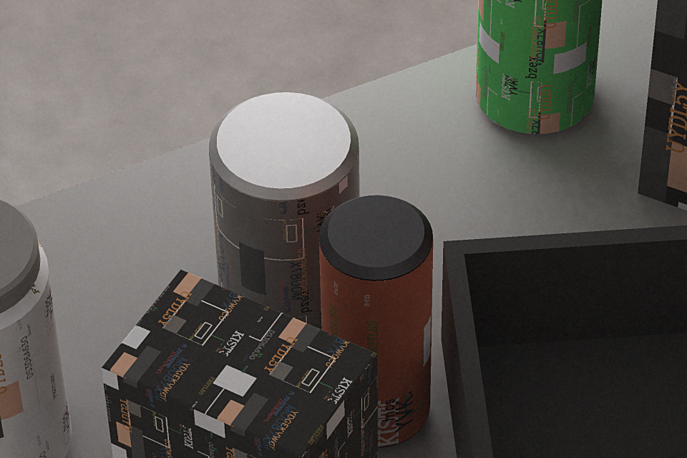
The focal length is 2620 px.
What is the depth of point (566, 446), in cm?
129.5
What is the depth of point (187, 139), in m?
2.74
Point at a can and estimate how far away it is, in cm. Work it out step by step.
Position in the image: (383, 301)
Edge pixels: (321, 321), (431, 321)
Apparent size = 431 - 321 = 110 px
Physical size ~ 5.2 cm
Distance from the camera = focal length * physical size / apparent size = 2620 * 5.2 / 110 = 123.9 cm
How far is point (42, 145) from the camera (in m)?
2.73
